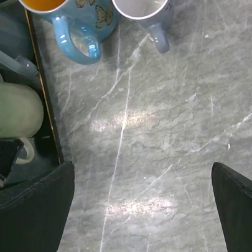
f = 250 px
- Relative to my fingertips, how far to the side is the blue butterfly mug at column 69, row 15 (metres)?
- 0.087 metres left
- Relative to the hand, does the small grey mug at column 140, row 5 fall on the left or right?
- left
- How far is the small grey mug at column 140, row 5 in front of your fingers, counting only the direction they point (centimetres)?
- around 26.5 centimetres
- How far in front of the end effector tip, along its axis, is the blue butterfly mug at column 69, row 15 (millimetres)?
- around 194 millimetres
